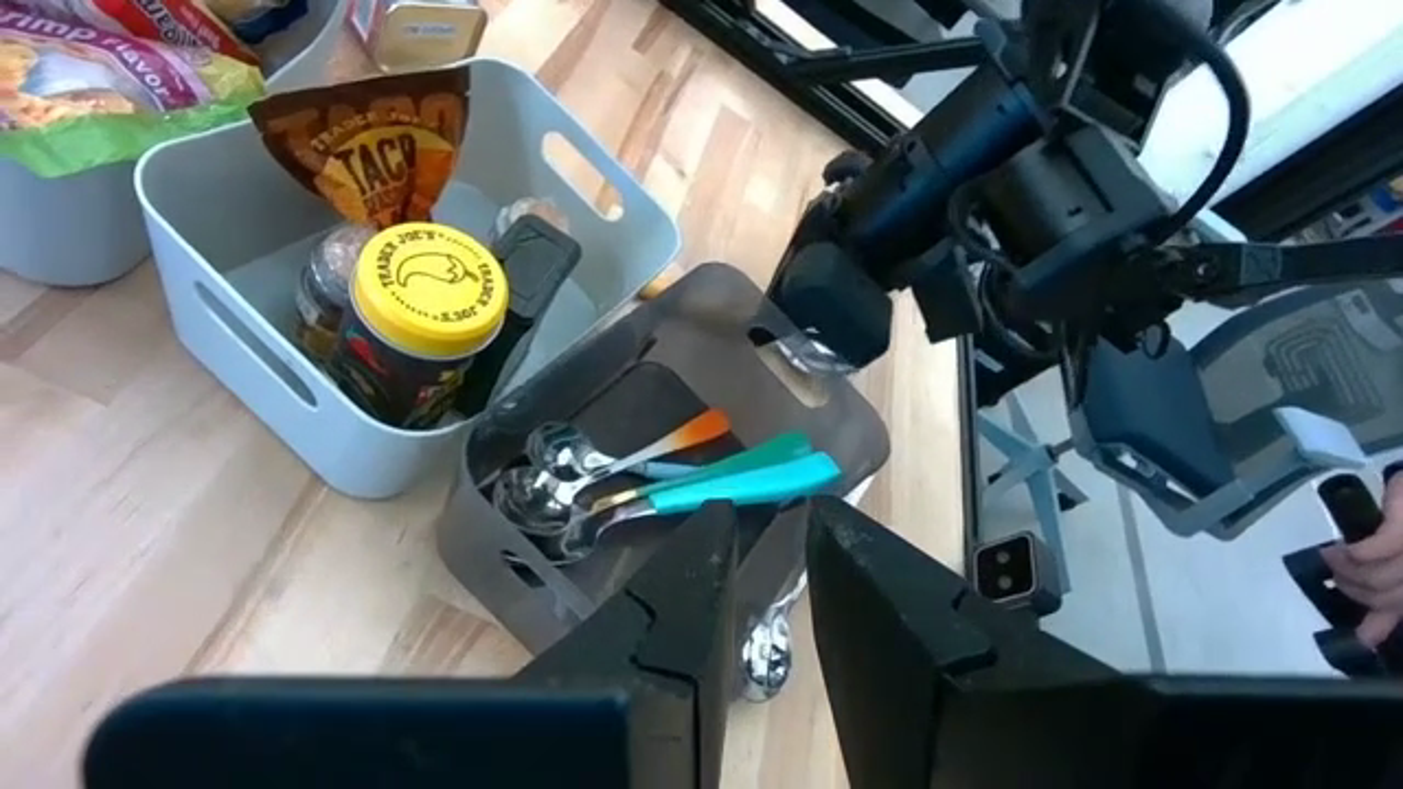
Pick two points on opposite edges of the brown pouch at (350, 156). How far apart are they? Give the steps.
Physical size ≈ 7.0 cm
Edge pixels: (284, 168), (463, 138)
Size in pixels = √((463 - 284)² + (168 - 138)²) = 181 px
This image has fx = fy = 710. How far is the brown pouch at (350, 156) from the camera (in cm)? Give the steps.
Distance from the camera = focal length × physical size / size in pixels = 710 × 7.0 / 181 = 27.5 cm
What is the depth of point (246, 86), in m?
0.273
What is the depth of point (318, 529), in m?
0.275
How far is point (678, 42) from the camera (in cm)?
61.3
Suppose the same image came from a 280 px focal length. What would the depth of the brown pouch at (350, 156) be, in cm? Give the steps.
Distance from the camera = focal length × physical size / size in pixels = 280 × 7.0 / 181 = 10.8 cm
